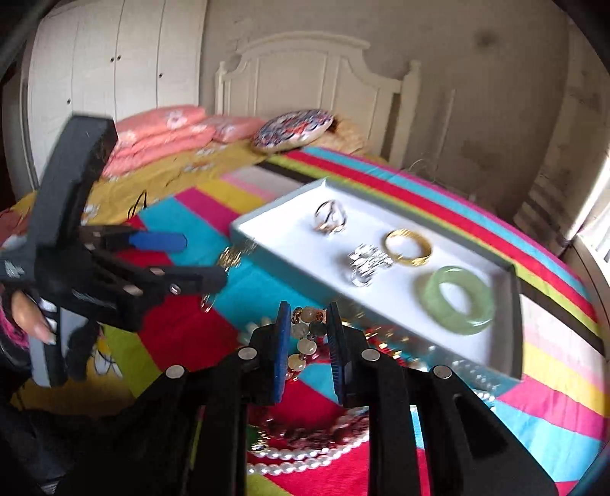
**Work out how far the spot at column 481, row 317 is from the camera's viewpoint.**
16.4 cm

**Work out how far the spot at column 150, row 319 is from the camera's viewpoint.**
15.9 cm

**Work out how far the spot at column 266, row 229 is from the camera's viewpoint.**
25.6 cm

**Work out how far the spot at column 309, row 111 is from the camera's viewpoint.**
96.6 cm

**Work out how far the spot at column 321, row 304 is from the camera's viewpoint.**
18.9 cm

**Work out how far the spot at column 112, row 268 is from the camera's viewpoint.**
9.0 cm

